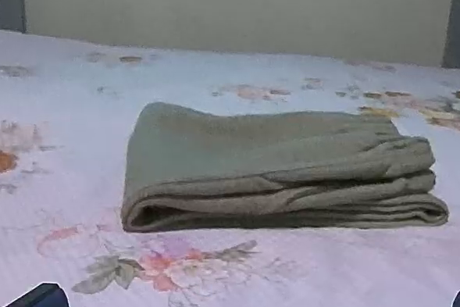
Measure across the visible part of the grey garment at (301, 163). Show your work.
True size ~ 29.8 cm
Opposite edges: (126, 168), (432, 161)
Apparent size = sqrt((432 - 126)**2 + (168 - 161)**2) = 306 px
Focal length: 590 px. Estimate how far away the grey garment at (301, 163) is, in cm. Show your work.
Distance from the camera = focal length * true size / apparent size = 590 * 29.8 / 306 = 57.5 cm
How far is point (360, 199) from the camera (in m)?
0.536
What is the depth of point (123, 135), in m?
0.733
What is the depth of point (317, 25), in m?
2.043
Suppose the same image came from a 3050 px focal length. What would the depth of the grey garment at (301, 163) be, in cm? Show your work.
Distance from the camera = focal length * true size / apparent size = 3050 * 29.8 / 306 = 297.0 cm
